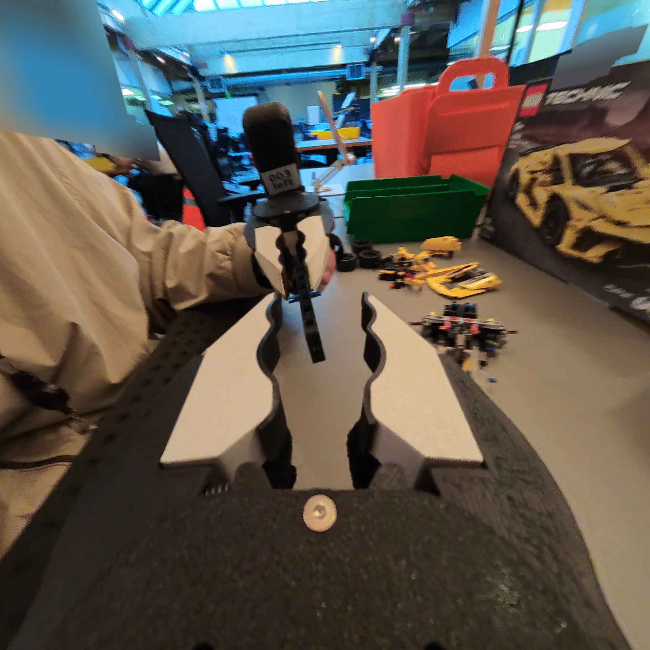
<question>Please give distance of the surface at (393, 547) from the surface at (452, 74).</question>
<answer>approximately 89.0 cm</answer>
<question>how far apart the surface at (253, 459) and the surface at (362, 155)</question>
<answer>approximately 352.6 cm</answer>
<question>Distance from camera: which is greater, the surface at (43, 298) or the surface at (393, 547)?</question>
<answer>the surface at (43, 298)</answer>
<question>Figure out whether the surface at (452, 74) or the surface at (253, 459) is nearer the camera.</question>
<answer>the surface at (253, 459)</answer>
